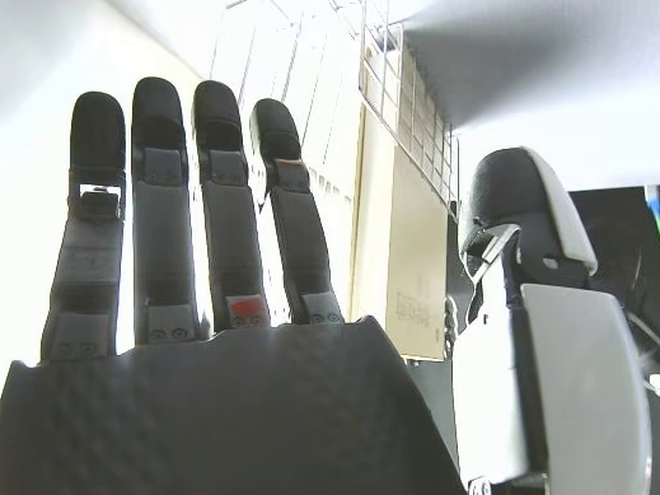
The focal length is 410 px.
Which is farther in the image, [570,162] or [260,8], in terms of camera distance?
[570,162]

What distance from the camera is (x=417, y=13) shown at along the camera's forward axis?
29.0 centimetres

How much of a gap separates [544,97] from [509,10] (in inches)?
4.49

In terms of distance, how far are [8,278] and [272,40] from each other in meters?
0.272

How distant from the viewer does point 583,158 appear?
1.511 feet

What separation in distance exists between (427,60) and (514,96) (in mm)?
91

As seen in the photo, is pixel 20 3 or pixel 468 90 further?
pixel 468 90

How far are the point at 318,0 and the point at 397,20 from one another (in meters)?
0.058

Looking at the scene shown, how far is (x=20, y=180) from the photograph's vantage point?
268 mm

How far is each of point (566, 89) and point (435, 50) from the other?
0.124 m

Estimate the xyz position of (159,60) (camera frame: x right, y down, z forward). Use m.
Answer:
(-0.150, -0.165, 0.361)

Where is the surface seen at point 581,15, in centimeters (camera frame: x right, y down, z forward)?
(17.0, -15.6, 27.5)

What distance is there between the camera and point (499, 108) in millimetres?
390

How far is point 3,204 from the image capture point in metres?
0.258

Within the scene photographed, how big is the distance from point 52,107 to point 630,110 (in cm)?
47.8

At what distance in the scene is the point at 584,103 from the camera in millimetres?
366

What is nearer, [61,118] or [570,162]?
[61,118]

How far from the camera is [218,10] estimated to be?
0.321m

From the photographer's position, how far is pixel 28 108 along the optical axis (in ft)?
0.897

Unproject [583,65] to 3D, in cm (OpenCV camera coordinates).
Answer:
(19.9, -14.3, 32.1)

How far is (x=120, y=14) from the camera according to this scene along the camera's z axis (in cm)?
33.0
